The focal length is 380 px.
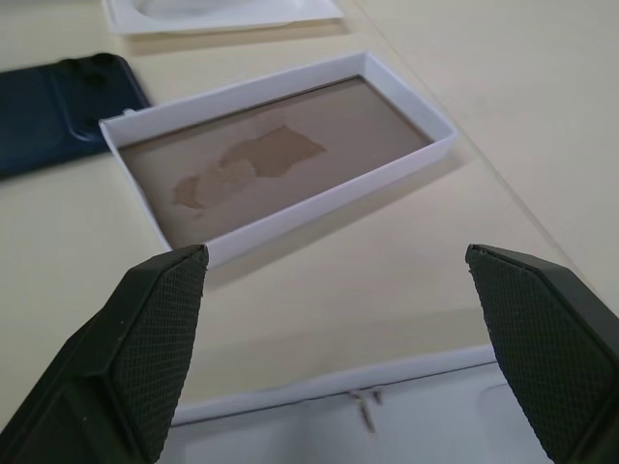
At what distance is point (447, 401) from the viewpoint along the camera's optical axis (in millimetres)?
151

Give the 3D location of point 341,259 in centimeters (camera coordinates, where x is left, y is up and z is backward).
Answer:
(-1.9, -1.4, -19.0)

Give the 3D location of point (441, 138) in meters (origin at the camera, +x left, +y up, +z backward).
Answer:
(-0.088, 0.059, -0.242)

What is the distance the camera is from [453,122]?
0.26 m

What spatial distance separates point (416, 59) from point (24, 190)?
27.9cm

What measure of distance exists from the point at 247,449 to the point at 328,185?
13.5cm

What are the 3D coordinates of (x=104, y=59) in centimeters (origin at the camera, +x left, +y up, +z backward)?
(12.3, 10.6, -23.2)

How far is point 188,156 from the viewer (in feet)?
0.71

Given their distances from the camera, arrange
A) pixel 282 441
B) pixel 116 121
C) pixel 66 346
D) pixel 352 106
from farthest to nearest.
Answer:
pixel 352 106
pixel 116 121
pixel 282 441
pixel 66 346

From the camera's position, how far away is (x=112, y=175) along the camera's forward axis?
20.4 centimetres

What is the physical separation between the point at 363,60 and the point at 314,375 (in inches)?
8.55

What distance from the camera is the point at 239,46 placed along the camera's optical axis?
0.28 m

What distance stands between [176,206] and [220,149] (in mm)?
46

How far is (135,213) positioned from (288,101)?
0.12 metres

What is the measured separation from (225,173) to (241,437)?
13.2 cm

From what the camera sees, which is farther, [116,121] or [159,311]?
[116,121]

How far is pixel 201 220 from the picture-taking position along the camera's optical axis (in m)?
0.19

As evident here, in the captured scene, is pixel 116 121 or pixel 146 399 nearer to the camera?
pixel 146 399

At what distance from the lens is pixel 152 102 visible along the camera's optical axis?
0.789 feet

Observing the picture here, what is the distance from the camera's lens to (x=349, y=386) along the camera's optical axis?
0.15 m

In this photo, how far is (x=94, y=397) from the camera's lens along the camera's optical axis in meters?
0.06

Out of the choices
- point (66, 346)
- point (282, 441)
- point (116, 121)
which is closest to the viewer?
point (66, 346)
